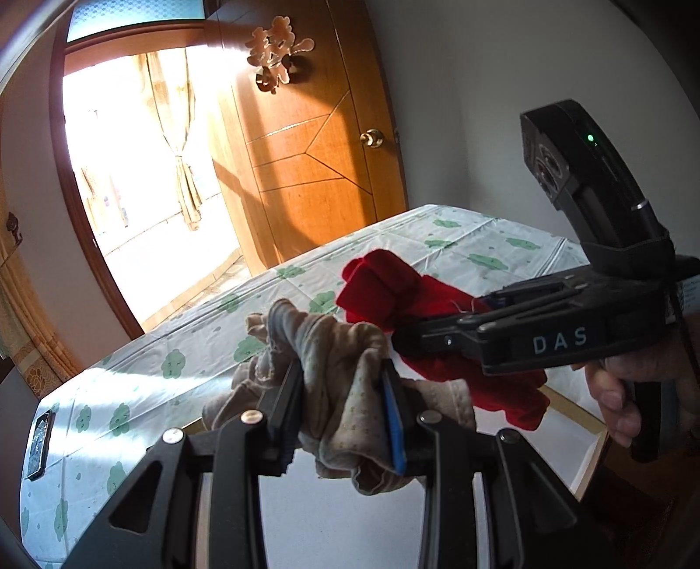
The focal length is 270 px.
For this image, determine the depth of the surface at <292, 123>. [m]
From where the picture was taken, the surface at <292, 123> is about 0.770 metres away.
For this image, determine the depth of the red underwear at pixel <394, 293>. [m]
From where the picture was taken, the red underwear at pixel <394, 293> is about 0.134 metres away.
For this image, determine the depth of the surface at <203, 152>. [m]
From where the picture was taken, the surface at <203, 152> is about 2.067 metres away.
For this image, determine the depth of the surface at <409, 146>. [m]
From where the picture was taken, the surface at <409, 146> is about 0.724 metres away.
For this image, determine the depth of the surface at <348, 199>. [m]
From where the picture was taken, the surface at <348, 199> is about 0.875 metres away.
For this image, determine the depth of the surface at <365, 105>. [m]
From where the picture was taken, the surface at <365, 105> is about 0.637 metres away.
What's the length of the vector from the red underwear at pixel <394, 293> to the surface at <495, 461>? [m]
The direct distance between the red underwear at pixel <394, 293> and the surface at <495, 461> works out to 0.094 metres.
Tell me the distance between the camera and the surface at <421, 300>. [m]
From the viewpoint of this photo, the surface at <421, 300> is 0.133 metres away.
